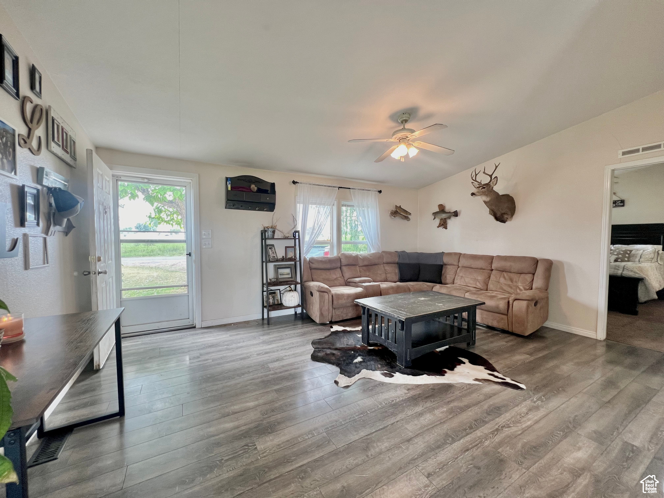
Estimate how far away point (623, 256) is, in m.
4.820
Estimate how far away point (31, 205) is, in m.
1.604
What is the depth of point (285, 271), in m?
4.211
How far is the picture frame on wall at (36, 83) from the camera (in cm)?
165.5
